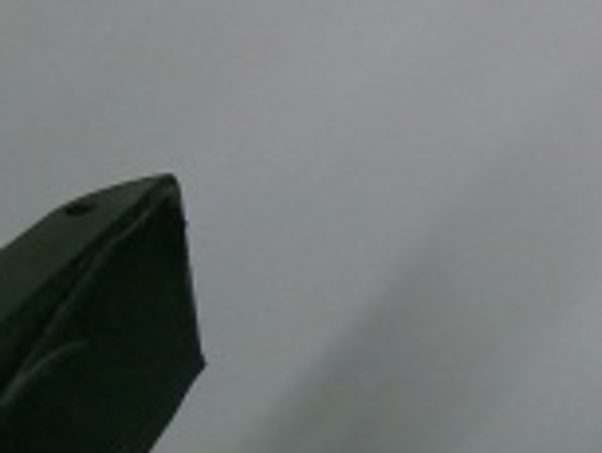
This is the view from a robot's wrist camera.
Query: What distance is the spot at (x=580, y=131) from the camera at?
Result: approx. 16.8 cm
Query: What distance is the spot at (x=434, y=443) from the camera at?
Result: approx. 14.9 cm
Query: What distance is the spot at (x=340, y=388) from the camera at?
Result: approx. 15.3 cm
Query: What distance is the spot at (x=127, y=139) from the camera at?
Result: approx. 17.1 cm
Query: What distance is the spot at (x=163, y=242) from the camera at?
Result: approx. 9.0 cm
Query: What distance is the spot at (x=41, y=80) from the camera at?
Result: approx. 17.6 cm
